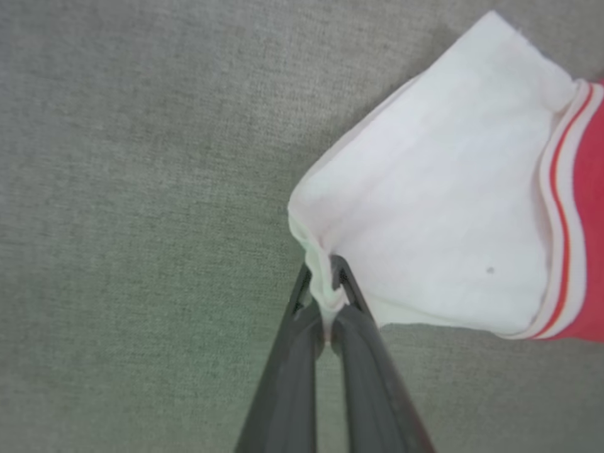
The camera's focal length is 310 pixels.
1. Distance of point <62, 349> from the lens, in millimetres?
121 millimetres
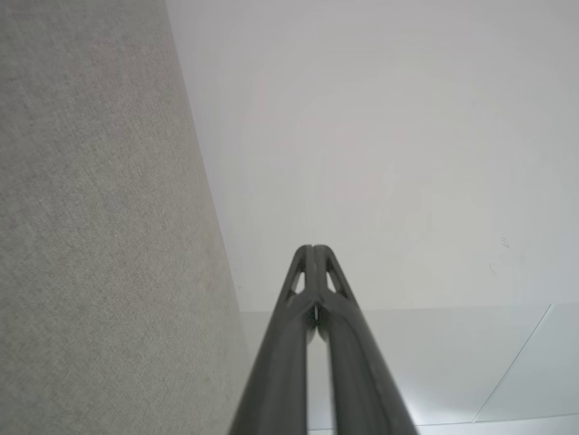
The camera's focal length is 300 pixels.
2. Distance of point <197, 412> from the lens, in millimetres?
335 millimetres
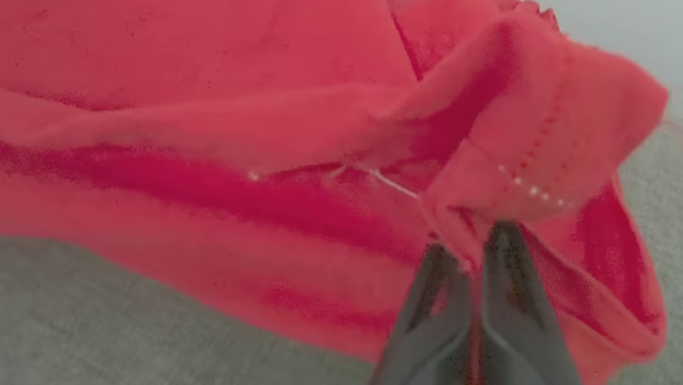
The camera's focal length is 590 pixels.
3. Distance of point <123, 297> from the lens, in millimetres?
187 millimetres
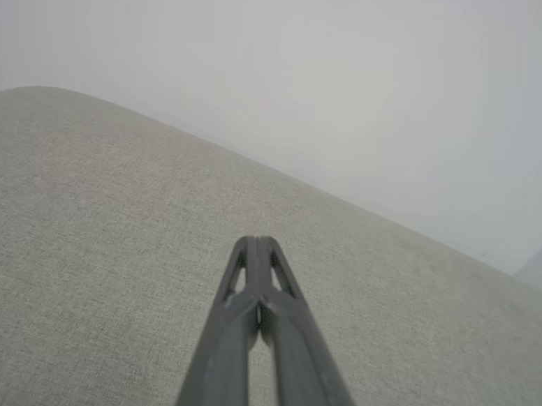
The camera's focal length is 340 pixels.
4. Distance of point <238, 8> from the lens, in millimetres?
521 millimetres
